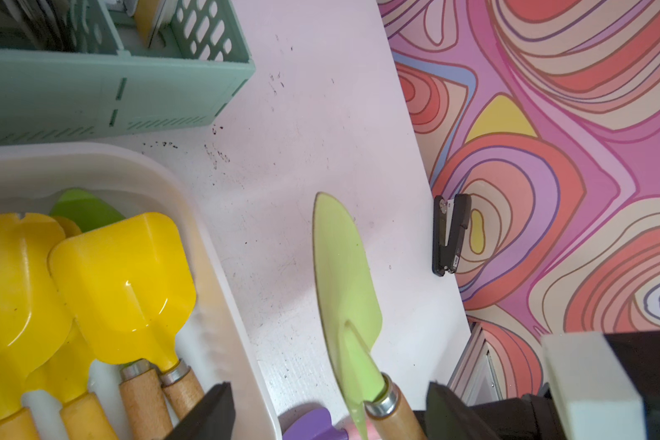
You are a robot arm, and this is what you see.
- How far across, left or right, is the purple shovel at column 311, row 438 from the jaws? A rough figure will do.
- 2 cm to the left
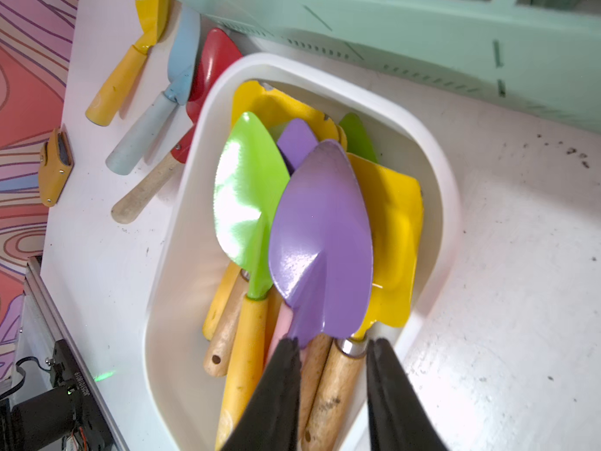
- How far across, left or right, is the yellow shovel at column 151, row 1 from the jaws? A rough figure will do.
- 20 cm to the left
